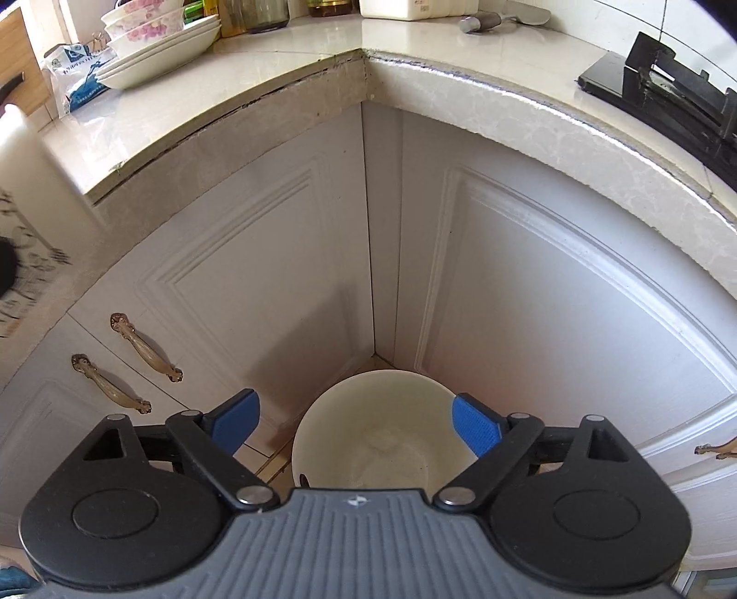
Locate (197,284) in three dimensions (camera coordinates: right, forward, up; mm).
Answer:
(-167, 329, 34)

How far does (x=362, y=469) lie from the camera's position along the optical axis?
58.8cm

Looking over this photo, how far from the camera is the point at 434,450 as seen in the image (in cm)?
57.1

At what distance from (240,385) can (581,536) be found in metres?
0.51

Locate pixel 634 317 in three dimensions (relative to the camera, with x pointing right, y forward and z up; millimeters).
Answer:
(285, 269, -1)

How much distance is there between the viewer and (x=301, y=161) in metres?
0.34

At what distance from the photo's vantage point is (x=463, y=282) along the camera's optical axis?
45.7 cm

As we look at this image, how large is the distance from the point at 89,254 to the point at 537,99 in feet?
1.02

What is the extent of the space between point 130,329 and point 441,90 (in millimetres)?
347

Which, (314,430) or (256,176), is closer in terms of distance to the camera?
(256,176)

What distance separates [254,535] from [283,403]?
628mm

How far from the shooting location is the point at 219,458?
67mm

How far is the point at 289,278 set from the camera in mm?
450

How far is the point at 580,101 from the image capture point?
0.558 feet

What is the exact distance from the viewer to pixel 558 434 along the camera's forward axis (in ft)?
0.26

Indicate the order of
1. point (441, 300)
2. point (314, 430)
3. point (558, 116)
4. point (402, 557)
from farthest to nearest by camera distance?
point (441, 300) > point (314, 430) > point (558, 116) > point (402, 557)

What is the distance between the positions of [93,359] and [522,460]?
1.155ft

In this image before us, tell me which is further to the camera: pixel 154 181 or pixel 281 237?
pixel 281 237

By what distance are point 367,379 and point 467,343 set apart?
0.654ft

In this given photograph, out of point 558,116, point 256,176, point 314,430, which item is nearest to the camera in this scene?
point 558,116

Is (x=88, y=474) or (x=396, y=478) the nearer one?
(x=88, y=474)

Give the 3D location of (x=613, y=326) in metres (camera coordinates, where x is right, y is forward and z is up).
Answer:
(0.279, 0.300, -0.011)

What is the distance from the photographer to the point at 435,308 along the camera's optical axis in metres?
0.55
